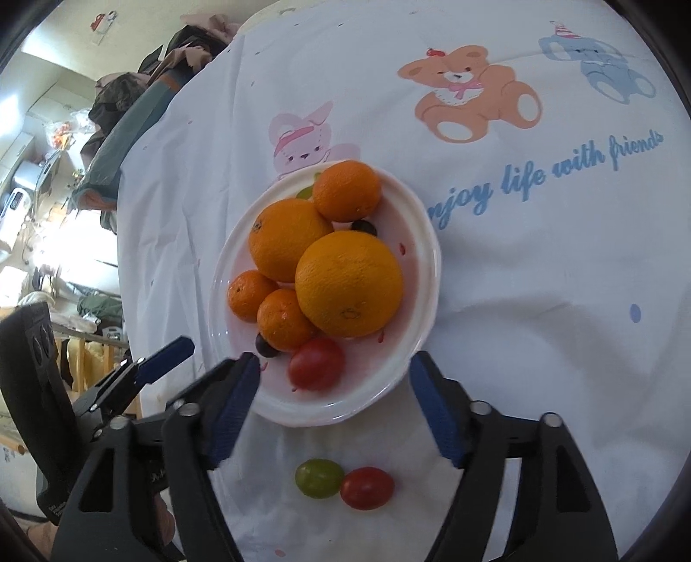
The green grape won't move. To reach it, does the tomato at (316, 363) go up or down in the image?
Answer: Down.
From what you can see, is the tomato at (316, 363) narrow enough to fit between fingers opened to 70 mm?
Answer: Yes.
